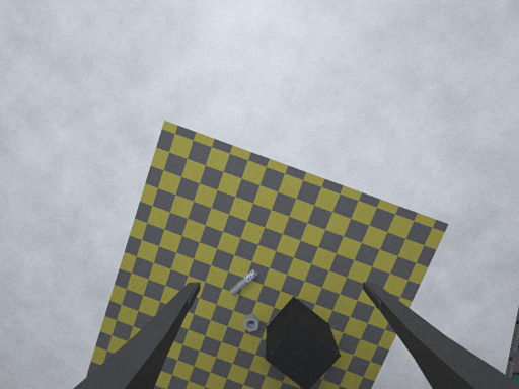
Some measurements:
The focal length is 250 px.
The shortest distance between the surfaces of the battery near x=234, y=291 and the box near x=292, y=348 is 2.3 inches.
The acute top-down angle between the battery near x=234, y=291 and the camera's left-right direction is 43 degrees.
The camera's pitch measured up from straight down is 7 degrees.
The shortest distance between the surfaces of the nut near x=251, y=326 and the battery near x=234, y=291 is 1.4 inches.
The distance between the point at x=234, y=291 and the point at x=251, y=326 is 2.3 inches.
